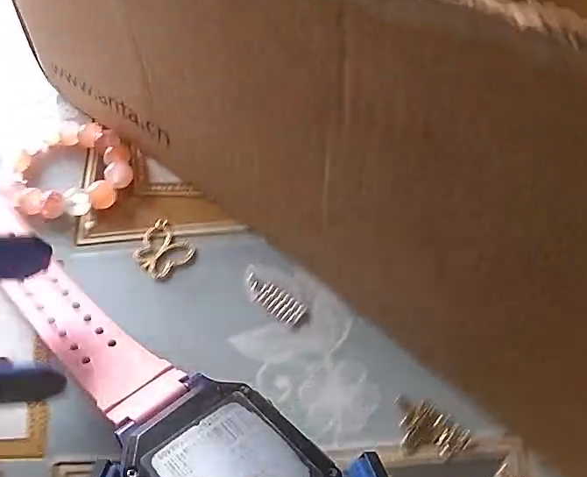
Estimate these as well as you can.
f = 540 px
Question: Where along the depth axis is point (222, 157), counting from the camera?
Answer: About 17.3 cm.

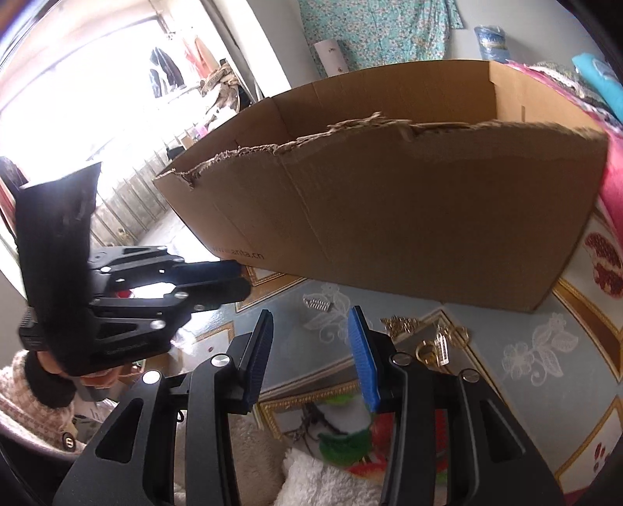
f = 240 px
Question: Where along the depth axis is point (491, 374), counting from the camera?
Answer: About 9.0 cm.

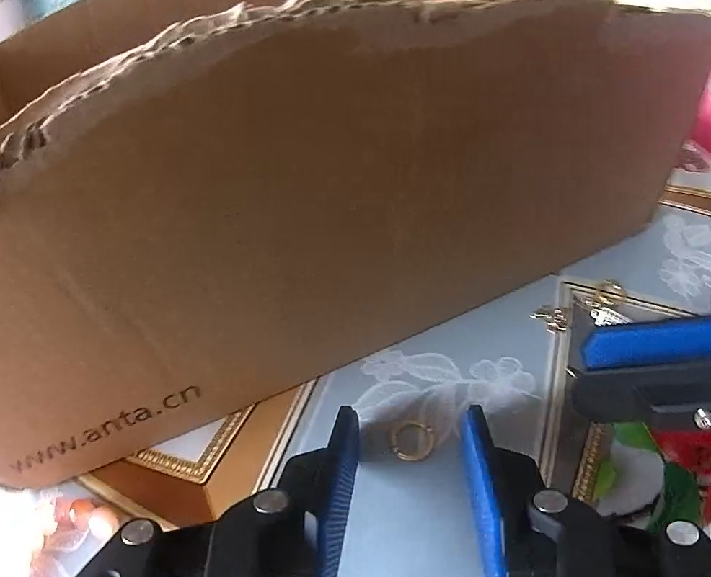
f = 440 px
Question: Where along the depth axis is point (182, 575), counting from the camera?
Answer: About 6.3 cm.

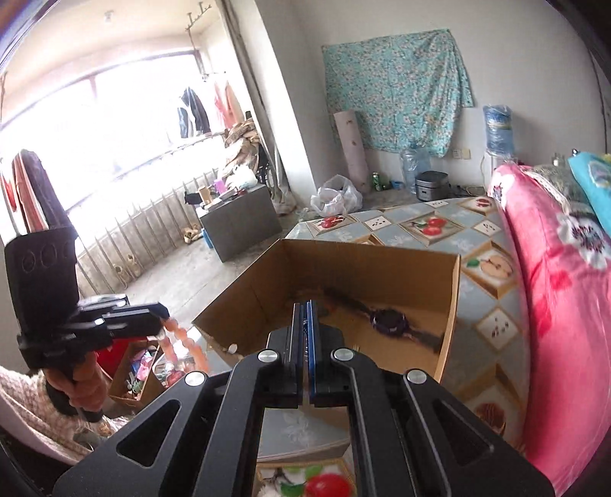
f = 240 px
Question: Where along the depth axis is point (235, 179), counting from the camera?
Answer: About 187.7 cm.

